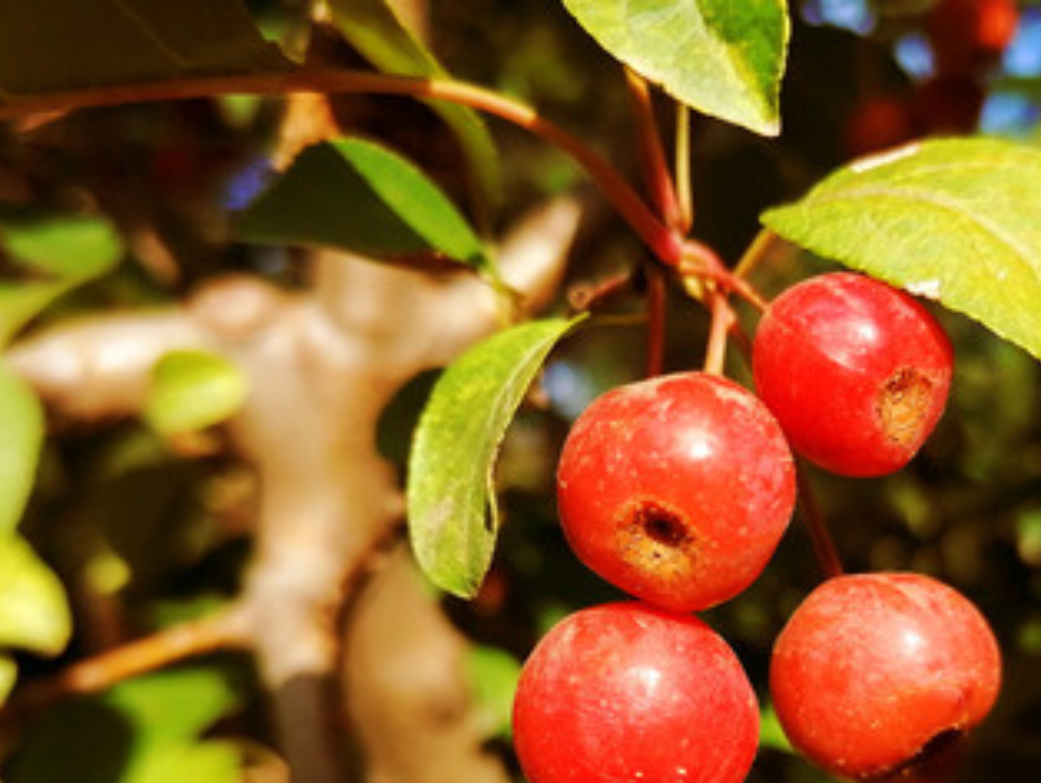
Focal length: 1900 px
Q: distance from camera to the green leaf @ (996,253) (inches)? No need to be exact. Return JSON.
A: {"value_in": 6}
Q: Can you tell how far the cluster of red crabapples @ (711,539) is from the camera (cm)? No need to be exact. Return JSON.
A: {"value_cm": 16}
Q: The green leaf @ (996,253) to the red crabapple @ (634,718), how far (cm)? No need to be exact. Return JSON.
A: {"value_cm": 5}
